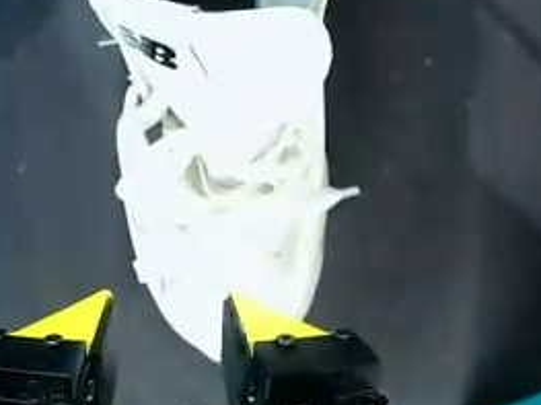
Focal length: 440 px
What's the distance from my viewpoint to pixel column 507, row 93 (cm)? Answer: 25.3
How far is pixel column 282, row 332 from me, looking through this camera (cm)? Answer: 10.2
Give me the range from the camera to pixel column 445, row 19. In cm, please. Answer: 24.2
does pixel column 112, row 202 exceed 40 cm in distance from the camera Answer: no
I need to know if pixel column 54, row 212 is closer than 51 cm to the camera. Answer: yes
